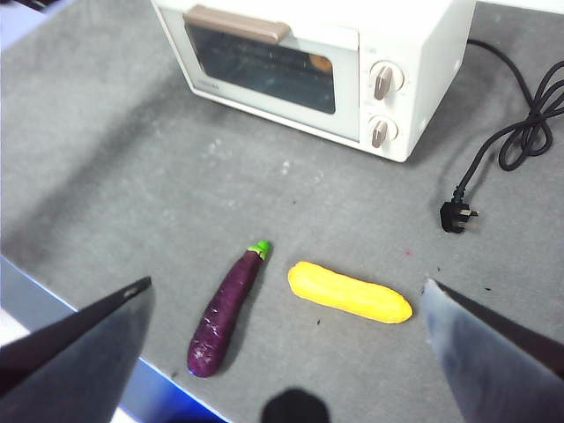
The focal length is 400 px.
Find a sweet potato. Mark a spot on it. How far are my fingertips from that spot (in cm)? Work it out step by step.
Where the fingertips would meet: at (288, 286), depth ≈ 13.4 cm
Sweet potato: at (224, 311), depth ≈ 41.9 cm
Ahead = object depth - fingertip depth = 41.9 - 13.4 = 28.5 cm
Right of the fingertips ≈ -6.8 cm
Down from the fingertips ≈ 8.1 cm
Distance = √(ahead² + right² + down²) = √(28.5² + (-6.8)² + 8.1²) = 30.4 cm
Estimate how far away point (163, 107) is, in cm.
66.6
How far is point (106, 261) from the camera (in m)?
0.513
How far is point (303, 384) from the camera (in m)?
0.401
